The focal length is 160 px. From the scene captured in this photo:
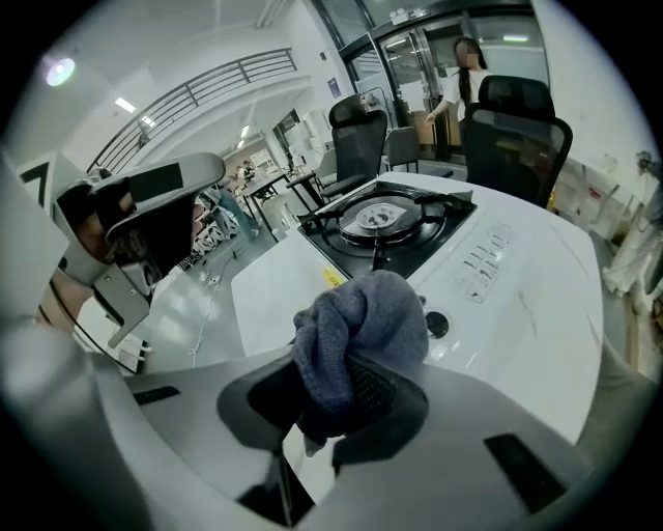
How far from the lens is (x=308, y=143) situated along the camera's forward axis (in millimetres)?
3782

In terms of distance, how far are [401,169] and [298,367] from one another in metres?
3.39

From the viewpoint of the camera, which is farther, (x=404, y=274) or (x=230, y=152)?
(x=230, y=152)

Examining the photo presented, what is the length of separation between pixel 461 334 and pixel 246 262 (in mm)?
2359

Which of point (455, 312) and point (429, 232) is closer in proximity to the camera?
point (455, 312)

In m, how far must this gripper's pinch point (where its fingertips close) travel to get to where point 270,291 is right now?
0.24

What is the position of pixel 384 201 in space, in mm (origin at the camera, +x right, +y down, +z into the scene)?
(97, -115, 245)

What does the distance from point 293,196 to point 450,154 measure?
2.86 m

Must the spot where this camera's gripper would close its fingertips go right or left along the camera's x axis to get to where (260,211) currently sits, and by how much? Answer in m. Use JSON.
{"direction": "left", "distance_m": 0.846}

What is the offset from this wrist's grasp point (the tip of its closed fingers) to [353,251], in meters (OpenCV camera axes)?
(0.040, -0.075, 0.088)

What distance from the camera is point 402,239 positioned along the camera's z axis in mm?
176

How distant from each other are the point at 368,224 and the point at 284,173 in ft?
6.74

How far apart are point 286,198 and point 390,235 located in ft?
7.82

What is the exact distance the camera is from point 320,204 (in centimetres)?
123.4

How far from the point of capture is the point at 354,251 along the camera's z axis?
0.637 ft

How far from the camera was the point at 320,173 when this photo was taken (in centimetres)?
160.2

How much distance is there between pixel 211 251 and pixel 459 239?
160.23 inches

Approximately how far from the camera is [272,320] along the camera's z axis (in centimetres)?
26.6

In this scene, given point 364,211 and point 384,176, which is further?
point 384,176

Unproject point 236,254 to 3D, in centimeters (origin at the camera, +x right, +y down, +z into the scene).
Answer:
(-151.9, -24.3, 240.1)

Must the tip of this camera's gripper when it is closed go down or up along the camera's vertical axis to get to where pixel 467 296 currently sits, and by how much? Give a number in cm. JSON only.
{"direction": "up", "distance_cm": 3.0}

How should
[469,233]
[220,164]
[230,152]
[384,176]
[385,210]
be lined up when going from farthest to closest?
[230,152] > [384,176] > [385,210] > [469,233] > [220,164]

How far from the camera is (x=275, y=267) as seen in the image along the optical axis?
37.6 centimetres

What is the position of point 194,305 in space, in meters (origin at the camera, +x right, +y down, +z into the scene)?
(-2.008, 0.546, 1.910)

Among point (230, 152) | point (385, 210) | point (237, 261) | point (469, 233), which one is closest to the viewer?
point (469, 233)

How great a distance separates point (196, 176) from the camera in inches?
3.50

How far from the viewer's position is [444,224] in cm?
16.6
